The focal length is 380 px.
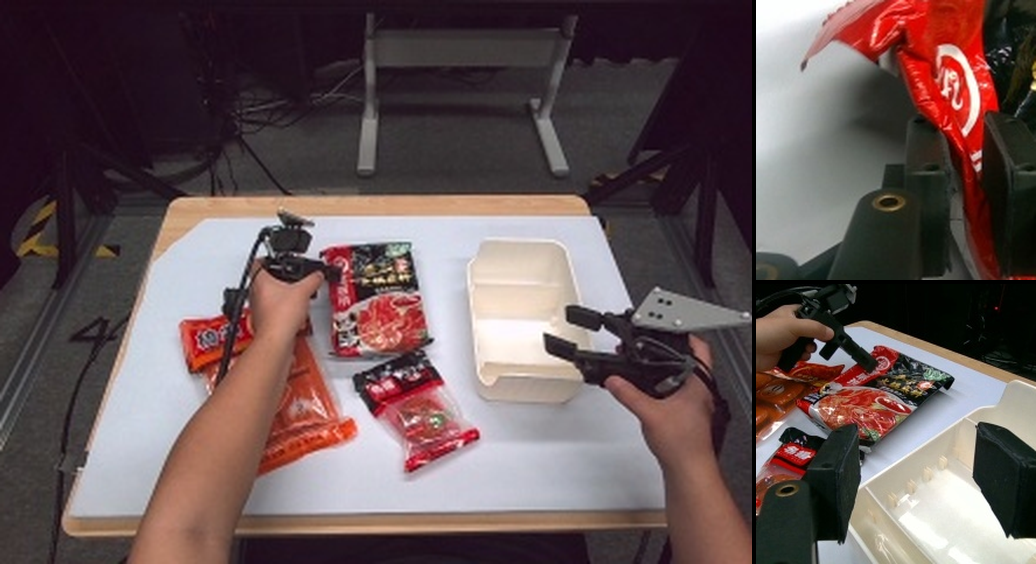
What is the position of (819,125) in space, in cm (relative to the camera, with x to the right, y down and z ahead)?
(-2.4, -0.5, 12.8)

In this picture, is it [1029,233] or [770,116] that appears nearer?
[1029,233]

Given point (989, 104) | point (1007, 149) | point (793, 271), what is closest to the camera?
point (793, 271)

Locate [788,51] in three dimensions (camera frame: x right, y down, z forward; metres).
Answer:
(-0.035, -0.029, 0.134)

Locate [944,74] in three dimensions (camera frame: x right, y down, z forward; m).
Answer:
(0.013, -0.017, 0.100)

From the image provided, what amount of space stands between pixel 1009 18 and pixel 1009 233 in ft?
0.213

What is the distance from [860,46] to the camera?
0.092 meters

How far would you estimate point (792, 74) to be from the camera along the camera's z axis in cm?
13.1

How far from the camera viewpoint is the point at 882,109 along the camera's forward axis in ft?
0.450

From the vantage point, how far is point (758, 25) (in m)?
0.134

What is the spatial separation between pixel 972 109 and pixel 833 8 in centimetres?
7.2

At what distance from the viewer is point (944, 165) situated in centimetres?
8.2

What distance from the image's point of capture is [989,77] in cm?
10.7

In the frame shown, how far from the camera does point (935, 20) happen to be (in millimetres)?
98

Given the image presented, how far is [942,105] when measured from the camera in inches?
3.85

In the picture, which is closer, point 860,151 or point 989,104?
point 989,104

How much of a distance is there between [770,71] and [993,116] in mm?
74

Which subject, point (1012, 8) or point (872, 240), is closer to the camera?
point (872, 240)

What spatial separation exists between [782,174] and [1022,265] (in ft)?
0.247

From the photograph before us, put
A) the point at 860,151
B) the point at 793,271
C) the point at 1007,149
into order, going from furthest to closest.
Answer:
the point at 860,151
the point at 1007,149
the point at 793,271

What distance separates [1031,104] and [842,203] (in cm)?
6.7

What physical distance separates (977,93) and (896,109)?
0.041 metres

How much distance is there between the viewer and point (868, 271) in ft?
0.190
